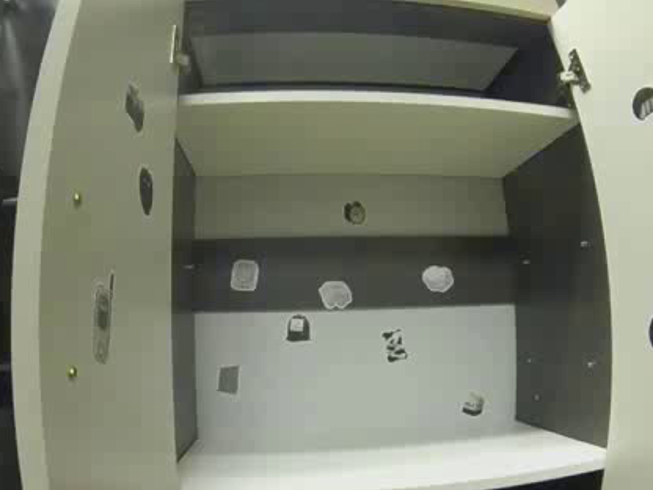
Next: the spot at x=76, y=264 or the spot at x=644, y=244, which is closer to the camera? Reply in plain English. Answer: The spot at x=76, y=264.
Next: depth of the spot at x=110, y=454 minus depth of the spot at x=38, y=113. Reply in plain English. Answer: Looks like 4.3 cm.
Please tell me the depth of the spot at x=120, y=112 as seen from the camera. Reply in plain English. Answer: Depth: 30.3 cm.
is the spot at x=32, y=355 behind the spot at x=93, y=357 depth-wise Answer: no
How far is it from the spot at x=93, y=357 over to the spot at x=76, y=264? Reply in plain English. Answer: They're about 5.9 cm apart.
